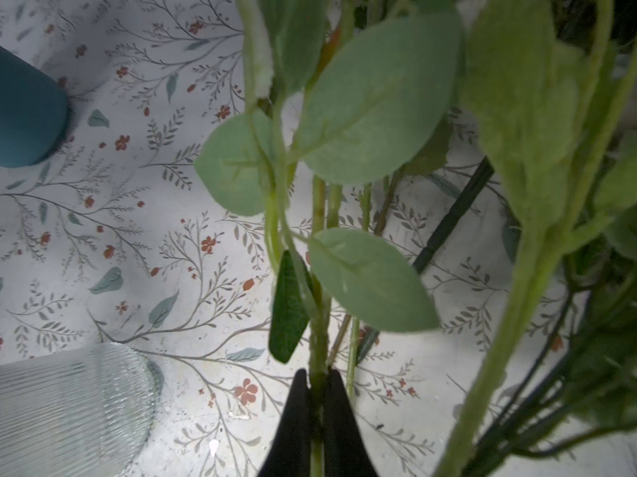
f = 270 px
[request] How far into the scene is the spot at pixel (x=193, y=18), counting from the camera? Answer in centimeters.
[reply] I'd say 27.1 centimeters.
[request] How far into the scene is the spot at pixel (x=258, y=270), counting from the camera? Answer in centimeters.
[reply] I'd say 20.2 centimeters.
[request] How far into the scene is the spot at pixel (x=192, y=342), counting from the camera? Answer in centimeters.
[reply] I'd say 20.2 centimeters.
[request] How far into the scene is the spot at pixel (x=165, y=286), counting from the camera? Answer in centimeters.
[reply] I'd say 21.6 centimeters.
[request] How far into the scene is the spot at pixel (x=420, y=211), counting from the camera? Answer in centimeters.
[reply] I'd say 18.6 centimeters.
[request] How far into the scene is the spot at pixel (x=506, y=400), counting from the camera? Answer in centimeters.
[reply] I'd say 15.5 centimeters.
